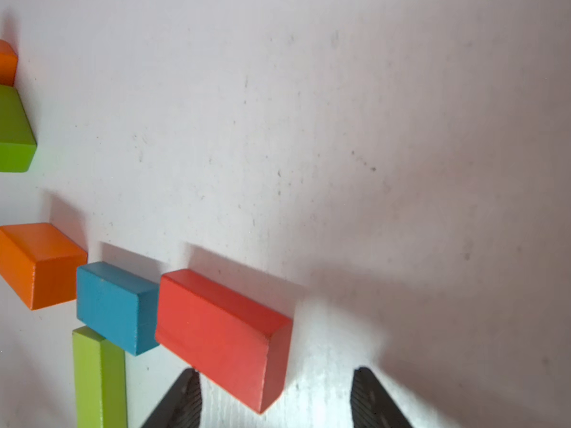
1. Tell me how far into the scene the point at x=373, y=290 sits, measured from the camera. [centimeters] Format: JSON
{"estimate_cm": 10.5}
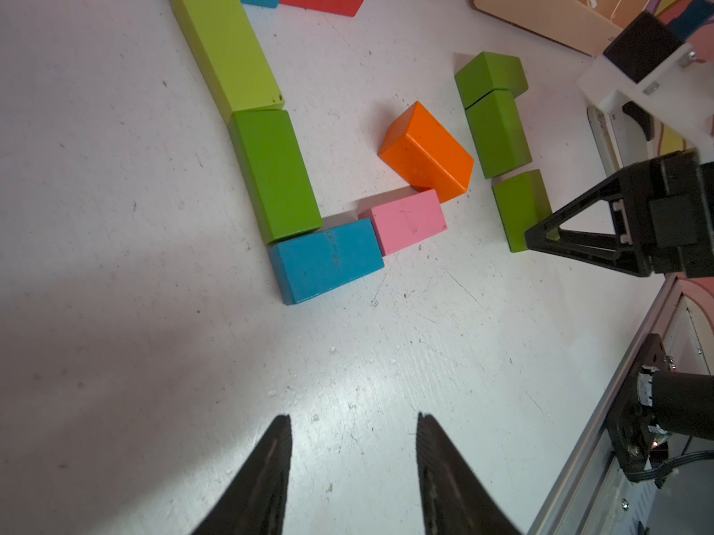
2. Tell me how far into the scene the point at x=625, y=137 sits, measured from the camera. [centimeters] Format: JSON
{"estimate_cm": 41.0}
